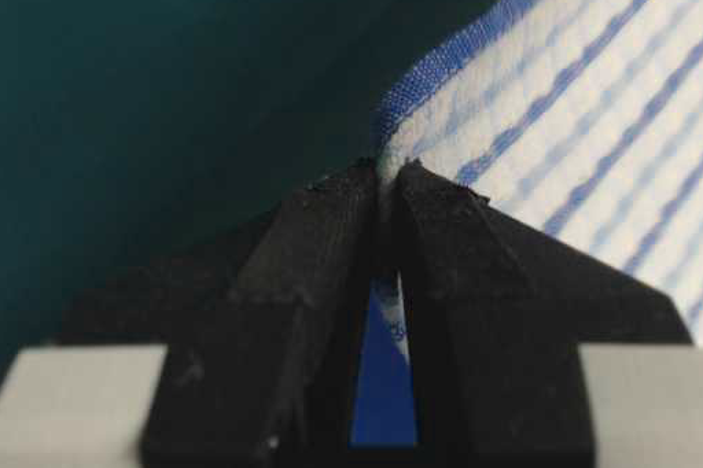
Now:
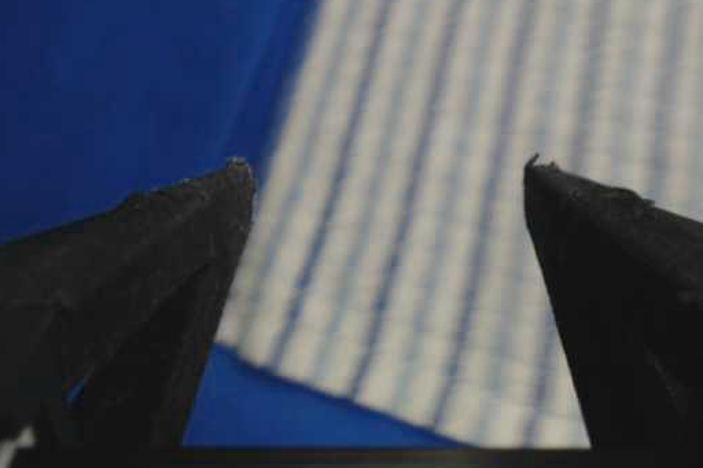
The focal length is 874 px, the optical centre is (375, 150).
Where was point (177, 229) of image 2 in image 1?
on the gripper
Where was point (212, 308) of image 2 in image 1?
on the gripper
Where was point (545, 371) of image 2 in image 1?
out of view
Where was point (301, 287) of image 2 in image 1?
out of view
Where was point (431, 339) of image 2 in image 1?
out of view
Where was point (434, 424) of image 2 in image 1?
out of view
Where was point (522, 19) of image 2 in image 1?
out of view
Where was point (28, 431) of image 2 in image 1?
on the gripper
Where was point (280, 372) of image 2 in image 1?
out of view
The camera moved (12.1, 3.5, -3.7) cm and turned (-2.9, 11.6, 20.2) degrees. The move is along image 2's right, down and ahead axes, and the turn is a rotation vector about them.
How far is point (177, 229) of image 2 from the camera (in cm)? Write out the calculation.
Same point in image 1: it moves with the camera, so can't triangulate
Depth ~ 12.5 cm
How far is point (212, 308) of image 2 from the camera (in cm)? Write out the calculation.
Same point in image 1: it moves with the camera, so can't triangulate
Depth ~ 14.4 cm
